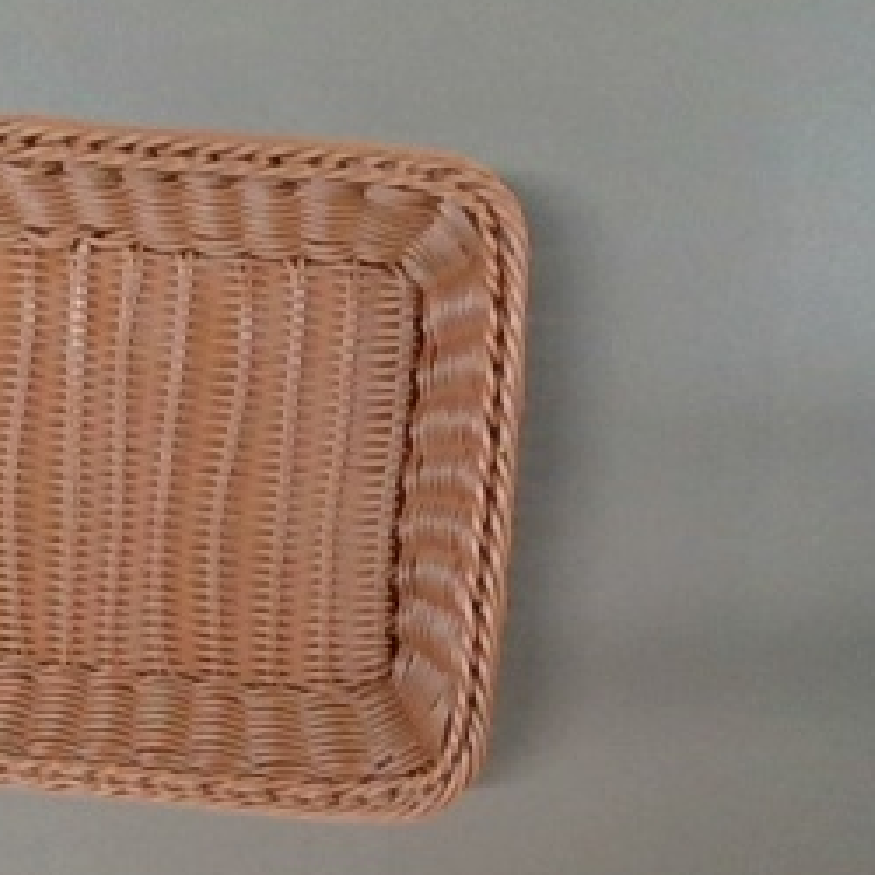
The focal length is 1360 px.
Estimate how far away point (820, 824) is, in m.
0.573
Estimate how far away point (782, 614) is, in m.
0.558
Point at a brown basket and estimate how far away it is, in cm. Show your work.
Location: (50, 453)
Edge pixels: (11, 778), (62, 122)
Span in pixels = √((62 - 11)² + (778 - 122)²) = 658 px
Real span ≈ 24.3 cm
Depth = focal length × real span / span in pixels = 1360 × 24.3 / 658 = 50.2 cm
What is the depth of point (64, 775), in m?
0.522
